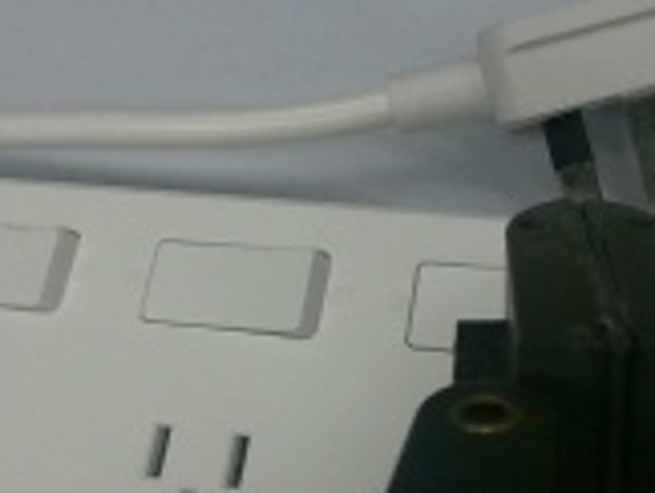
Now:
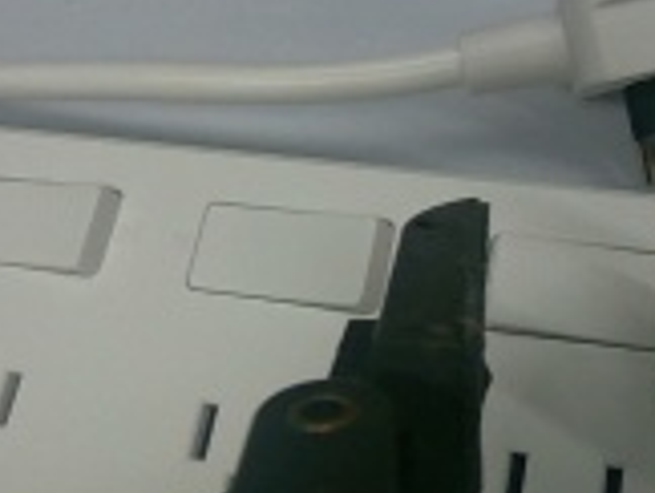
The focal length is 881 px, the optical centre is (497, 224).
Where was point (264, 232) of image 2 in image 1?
[211, 266]
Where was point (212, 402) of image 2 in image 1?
[165, 424]
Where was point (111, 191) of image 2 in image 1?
[68, 233]
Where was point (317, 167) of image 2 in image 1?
[259, 205]
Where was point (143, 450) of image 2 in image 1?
[103, 471]
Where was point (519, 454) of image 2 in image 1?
hidden
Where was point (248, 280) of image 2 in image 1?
[197, 311]
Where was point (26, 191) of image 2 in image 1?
out of view
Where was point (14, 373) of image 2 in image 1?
out of view
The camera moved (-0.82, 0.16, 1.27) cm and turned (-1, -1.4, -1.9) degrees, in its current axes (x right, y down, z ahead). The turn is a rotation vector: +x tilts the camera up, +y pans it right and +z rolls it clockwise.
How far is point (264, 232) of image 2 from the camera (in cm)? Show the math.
Match in image 1: (211, 266)
Lens distortion: small
With the camera's turn undone = (211, 266) rotated by (1, 1.4, 1.9) degrees = (234, 241)
Parallax in x = 234 - 264 = -30 px
Pixels from centre = 234 - 497 = -263 px
Depth = (focal length * move right - pixels from centre * move ahead) / parallax = (881 * (-0.82) - (-263) * 1.27) / (-30) = (-722.42 - (-334.01)) / (-30) = -388.41 / (-30) = 12.9 cm
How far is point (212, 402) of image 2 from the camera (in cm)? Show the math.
Match in image 1: (165, 424)
Lens distortion: small
With the camera's turn undone = (165, 424) rotated by (1, 1.4, 1.9) degrees = (184, 396)
Parallax in x = 184 - 212 = -28 px
Pixels from centre = 184 - 497 = -313 px
Depth = (focal length * move right - pixels from centre * move ahead) / parallax = (881 * (-0.82) - (-313) * 1.27) / (-28) = (-722.42 - (-397.51)) / (-28) = -324.91 / (-28) = 11.6 cm
